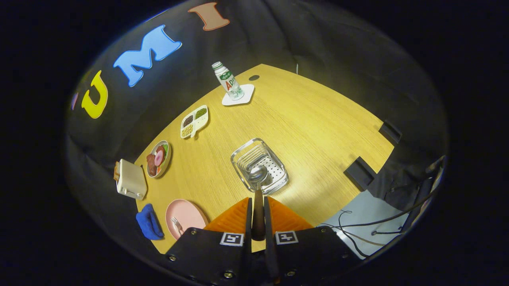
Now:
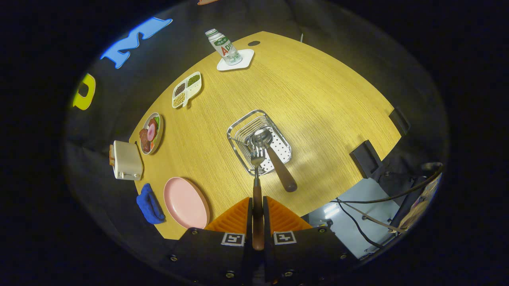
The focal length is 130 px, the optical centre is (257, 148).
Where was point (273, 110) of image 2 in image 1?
[271, 141]
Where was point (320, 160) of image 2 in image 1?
[316, 181]
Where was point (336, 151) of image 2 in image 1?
[330, 171]
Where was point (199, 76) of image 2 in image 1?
[205, 110]
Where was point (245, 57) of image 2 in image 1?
[246, 92]
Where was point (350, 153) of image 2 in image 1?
[343, 171]
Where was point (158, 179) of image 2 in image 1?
[161, 201]
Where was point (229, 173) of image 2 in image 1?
[231, 198]
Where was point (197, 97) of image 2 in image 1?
[204, 129]
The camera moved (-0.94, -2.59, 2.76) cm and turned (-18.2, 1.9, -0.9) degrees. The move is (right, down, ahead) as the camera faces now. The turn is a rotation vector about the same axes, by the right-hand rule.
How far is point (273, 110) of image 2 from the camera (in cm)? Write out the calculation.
In image 1: (271, 141)
Lens distortion: too large to triangulate
Estimated depth ≈ 28.4 cm
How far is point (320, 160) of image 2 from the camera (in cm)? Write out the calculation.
In image 1: (316, 181)
Lens distortion: too large to triangulate
Estimated depth ≈ 22.3 cm
